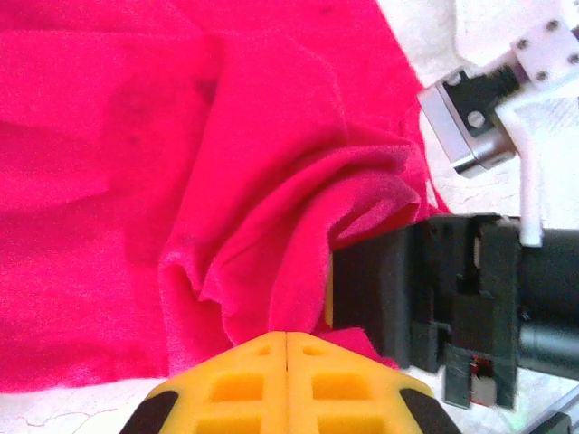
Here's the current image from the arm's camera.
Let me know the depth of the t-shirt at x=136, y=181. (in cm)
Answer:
approx. 18.2 cm
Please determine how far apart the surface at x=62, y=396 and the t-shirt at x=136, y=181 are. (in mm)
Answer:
approx. 106 mm
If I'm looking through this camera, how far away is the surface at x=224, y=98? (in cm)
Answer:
approx. 18.1 cm
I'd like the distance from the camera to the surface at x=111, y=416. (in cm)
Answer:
approx. 17.1 cm
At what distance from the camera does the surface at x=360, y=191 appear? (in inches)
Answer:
approx. 6.9 in
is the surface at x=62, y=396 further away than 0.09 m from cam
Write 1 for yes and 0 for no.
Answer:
1
